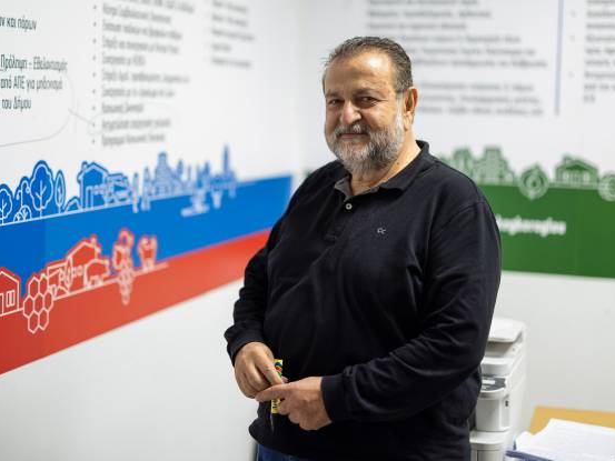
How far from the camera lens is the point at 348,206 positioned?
1.73 meters

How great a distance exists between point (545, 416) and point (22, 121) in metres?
1.62

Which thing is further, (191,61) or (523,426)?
(523,426)

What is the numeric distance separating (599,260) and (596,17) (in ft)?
3.16

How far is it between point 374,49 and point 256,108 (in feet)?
5.68

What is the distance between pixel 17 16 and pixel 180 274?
1.09 metres

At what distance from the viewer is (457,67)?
11.7 feet

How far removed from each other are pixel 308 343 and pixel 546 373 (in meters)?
2.10

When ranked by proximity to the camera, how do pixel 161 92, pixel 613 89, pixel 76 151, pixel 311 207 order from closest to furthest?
pixel 311 207 → pixel 76 151 → pixel 161 92 → pixel 613 89

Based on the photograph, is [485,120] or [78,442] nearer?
[78,442]

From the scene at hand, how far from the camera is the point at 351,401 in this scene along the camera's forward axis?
1538 mm

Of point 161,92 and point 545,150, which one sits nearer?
point 161,92

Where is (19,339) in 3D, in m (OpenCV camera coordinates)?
(-0.70, 0.27, 2.08)

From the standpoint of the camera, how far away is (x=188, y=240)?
2899mm

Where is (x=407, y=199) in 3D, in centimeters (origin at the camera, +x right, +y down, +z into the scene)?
(20, -6, 167)

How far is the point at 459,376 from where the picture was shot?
61.9 inches

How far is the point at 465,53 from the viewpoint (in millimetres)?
3537

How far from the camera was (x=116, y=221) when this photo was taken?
2479mm

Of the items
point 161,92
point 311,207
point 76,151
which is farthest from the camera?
point 161,92

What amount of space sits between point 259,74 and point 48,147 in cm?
141

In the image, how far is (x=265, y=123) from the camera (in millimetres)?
3494

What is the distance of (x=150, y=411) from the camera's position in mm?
2737

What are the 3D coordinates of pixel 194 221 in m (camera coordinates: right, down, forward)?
(-0.39, -0.03, 2.93)
